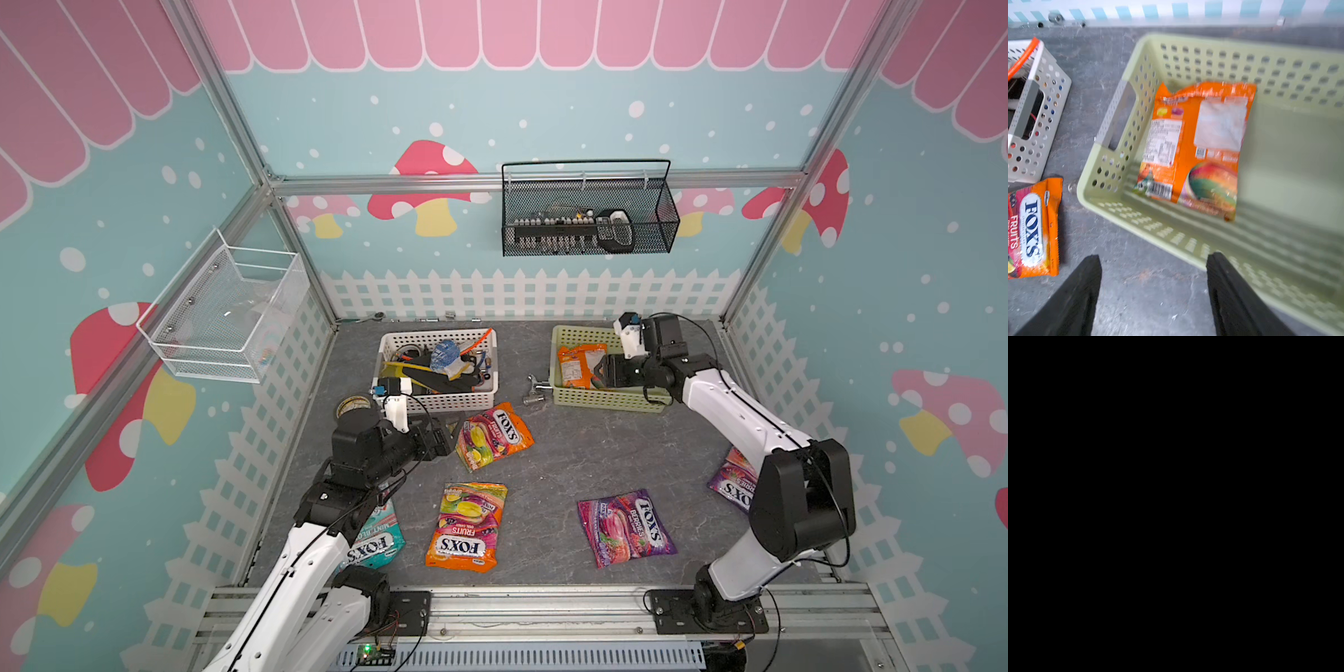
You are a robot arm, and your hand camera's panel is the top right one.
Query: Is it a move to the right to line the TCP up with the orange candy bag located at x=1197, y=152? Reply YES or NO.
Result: YES
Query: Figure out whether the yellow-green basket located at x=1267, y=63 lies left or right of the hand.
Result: right
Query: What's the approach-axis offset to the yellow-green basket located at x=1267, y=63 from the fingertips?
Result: about 16.9 centimetres
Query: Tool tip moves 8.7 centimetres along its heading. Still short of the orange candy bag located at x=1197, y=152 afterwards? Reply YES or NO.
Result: YES
